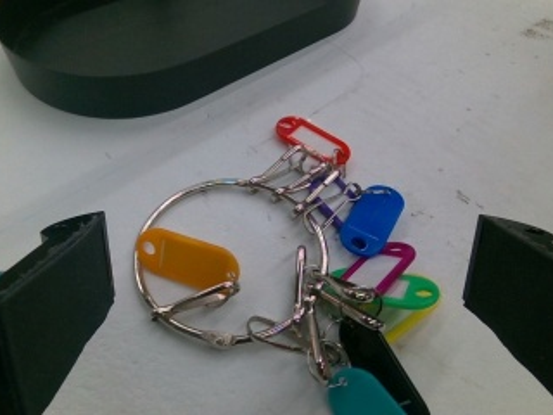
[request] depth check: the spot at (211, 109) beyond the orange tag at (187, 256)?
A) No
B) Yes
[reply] B
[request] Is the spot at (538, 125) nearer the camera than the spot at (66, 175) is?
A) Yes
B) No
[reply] B
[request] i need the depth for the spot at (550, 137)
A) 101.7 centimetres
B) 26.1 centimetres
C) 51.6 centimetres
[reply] B
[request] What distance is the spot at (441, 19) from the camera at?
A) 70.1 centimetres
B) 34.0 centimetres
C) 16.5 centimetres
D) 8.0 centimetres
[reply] B
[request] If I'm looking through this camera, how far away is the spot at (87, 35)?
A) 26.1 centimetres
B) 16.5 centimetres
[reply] A
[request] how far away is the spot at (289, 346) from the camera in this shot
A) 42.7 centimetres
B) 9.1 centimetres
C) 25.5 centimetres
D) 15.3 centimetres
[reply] D
